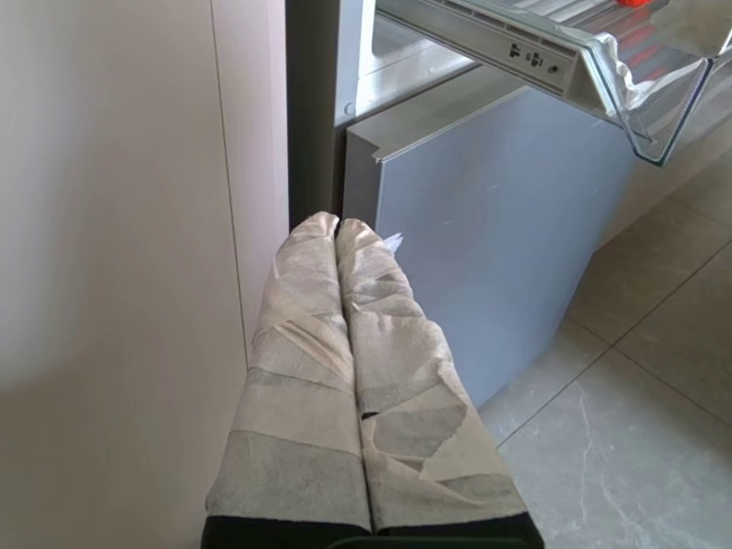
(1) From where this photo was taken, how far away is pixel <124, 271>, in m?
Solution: roughly 0.506 metres
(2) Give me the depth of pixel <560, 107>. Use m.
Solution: roughly 0.723 metres
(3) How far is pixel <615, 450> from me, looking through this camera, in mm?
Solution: roughly 1272 millimetres
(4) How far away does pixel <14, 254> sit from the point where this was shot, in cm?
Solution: roughly 41.7 centimetres
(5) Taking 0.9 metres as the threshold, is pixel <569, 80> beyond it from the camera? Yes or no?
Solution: no
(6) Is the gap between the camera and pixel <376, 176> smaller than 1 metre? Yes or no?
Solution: yes
